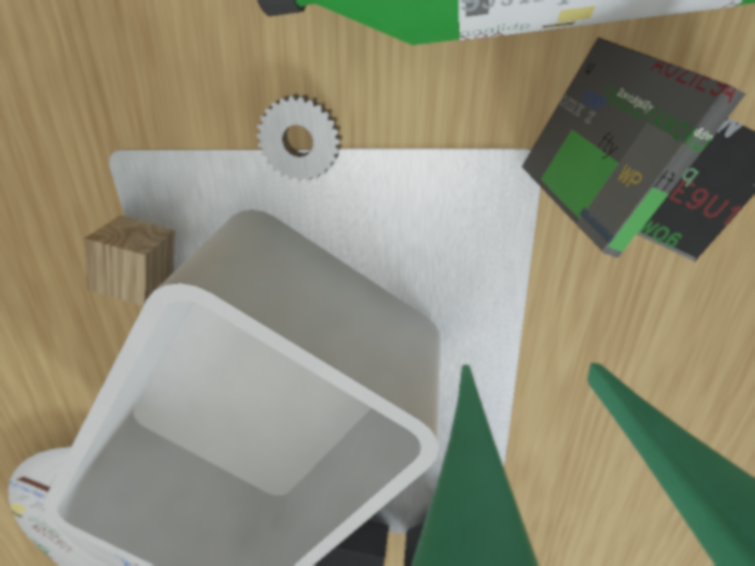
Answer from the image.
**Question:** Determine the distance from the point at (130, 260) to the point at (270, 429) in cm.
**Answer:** 15.2 cm

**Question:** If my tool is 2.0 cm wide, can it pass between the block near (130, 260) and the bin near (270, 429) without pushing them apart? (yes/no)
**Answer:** No

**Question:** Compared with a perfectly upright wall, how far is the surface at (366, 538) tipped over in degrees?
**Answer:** 0 degrees

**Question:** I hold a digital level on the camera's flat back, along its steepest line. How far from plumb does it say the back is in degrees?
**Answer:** 60 degrees

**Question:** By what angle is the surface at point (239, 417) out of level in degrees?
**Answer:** 0 degrees

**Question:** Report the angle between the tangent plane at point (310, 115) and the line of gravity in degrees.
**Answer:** 90 degrees

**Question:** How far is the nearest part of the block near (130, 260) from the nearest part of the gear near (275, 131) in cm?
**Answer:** 7.4 cm

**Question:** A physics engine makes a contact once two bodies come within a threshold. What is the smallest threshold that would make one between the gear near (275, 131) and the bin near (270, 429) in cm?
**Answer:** 2.7 cm

